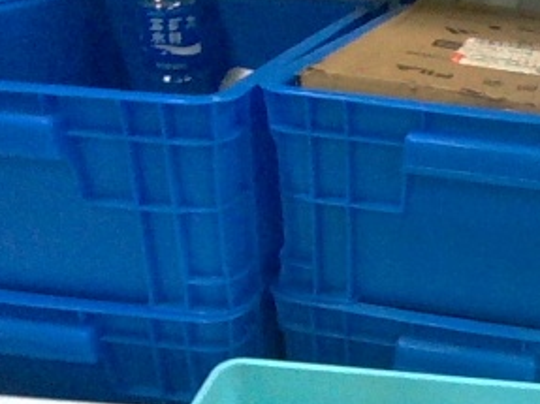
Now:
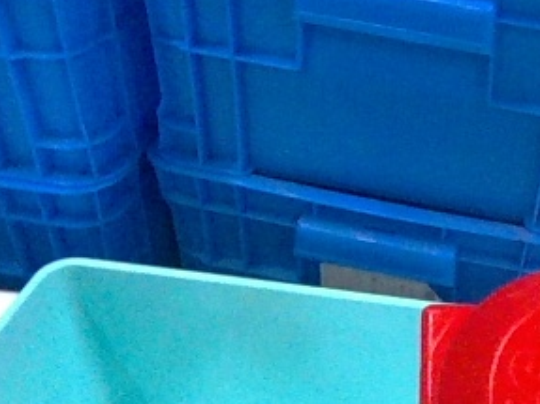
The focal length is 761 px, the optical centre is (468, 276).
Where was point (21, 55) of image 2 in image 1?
[184, 210]
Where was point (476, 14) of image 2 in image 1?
out of view
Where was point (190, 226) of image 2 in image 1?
[302, 350]
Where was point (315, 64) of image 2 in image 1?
[414, 207]
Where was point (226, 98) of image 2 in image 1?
[340, 238]
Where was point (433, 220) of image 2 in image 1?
[514, 333]
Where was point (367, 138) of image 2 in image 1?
[457, 265]
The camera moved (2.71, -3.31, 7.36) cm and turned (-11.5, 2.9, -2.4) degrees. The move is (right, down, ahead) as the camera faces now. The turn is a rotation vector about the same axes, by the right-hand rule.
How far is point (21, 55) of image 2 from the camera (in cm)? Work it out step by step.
Same point in image 1: (184, 210)
Lens distortion: small
Corrected for the turn = (184, 210) rotated by (11.5, -2.9, 2.4) degrees = (133, 34)
Parallax in x = 133 - 21 = 112 px
Pixels from centre = 133 - 468 = -335 px
Depth = (focal length * move right - pixels from centre * move ahead) / parallax = (761 * 2.71 - (-335) * 7.36) / 112 = (2062.31 - (-2465.6)) / 112 = 4527.91 / 112 = 40.4 cm
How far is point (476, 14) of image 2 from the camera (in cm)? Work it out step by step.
Same point in image 1: out of view, so can't triangulate
Estimated depth: about 38.1 cm
